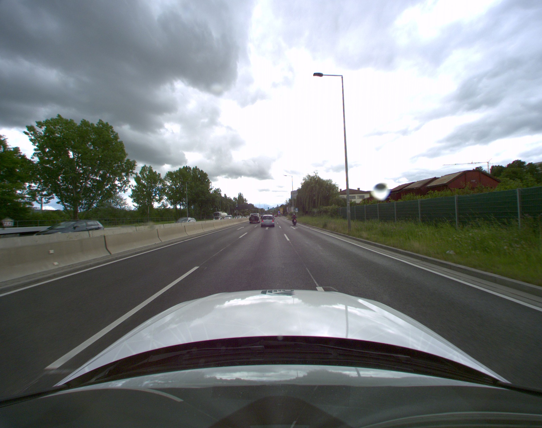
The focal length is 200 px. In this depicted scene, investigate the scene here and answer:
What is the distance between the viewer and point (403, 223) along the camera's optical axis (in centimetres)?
1196

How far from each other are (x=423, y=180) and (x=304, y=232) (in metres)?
11.3

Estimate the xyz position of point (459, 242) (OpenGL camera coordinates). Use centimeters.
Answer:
(659, -106, -725)

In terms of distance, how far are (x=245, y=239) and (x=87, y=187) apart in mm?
35633

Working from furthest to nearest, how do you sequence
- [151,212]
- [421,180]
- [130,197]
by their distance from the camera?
[151,212] > [130,197] > [421,180]

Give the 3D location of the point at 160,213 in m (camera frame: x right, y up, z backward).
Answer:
(-35.72, -0.35, -63.29)

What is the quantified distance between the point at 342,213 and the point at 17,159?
128 feet

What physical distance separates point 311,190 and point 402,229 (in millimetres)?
41371

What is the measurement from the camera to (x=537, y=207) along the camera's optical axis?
691 cm

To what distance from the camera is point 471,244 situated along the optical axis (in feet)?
22.0

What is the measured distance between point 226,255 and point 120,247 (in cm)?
444

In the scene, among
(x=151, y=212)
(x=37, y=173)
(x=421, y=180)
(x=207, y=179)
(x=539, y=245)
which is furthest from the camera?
(x=207, y=179)

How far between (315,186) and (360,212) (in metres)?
31.2

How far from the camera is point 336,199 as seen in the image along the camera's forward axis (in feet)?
154

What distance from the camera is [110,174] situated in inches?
1406

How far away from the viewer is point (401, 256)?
7.09 meters

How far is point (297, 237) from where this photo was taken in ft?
45.2

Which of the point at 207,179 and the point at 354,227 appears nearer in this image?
the point at 354,227

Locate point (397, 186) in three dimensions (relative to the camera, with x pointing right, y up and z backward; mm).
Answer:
(12495, 2621, -20653)

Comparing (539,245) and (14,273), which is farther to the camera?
(539,245)

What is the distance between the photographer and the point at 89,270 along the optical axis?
5867 mm

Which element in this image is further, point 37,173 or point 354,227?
point 37,173

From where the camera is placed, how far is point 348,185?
1449 centimetres
